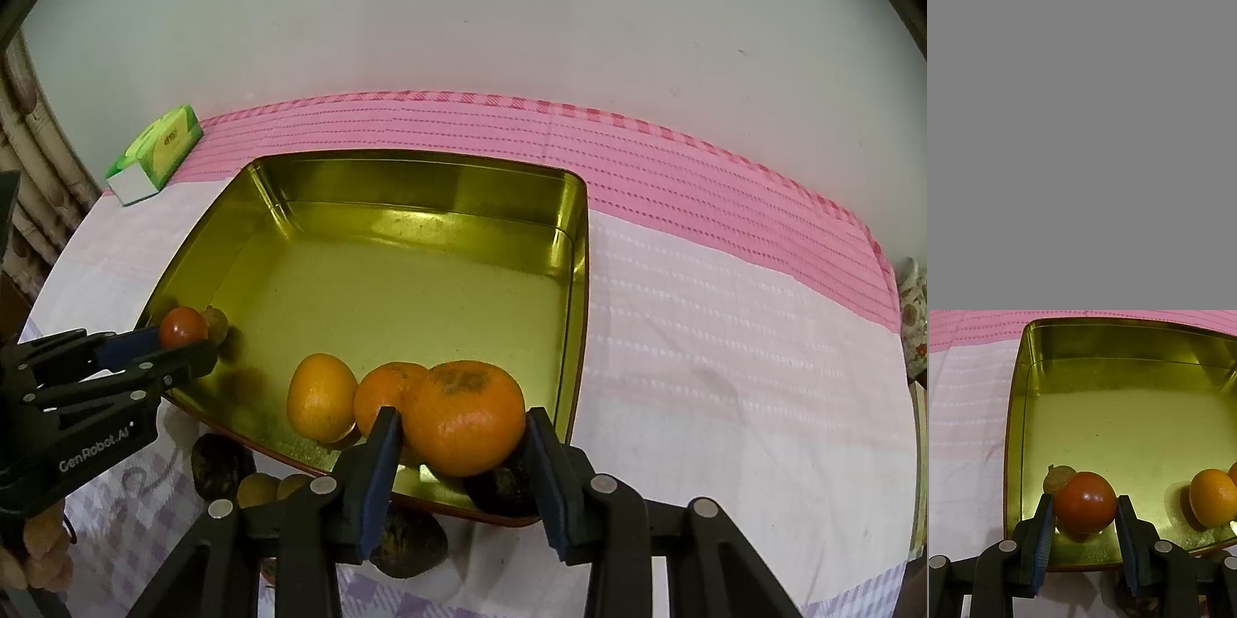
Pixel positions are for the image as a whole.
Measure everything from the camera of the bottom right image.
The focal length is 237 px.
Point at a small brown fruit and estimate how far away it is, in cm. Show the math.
Location: (1058, 477)
Edge pixels: (1043, 488), (1067, 466)
Size in pixels = sqrt((1067 - 1043)**2 + (488 - 466)**2) = 33 px
Physical size ~ 2.1 cm
Distance = focal length * physical size / size in pixels = 237 * 2.1 / 33 = 15.1 cm
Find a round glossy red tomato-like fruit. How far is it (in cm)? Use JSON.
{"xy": [1085, 501], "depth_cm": 10.5}
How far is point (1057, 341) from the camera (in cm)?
19.2
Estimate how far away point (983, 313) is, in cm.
25.5
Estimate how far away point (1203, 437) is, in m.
0.19
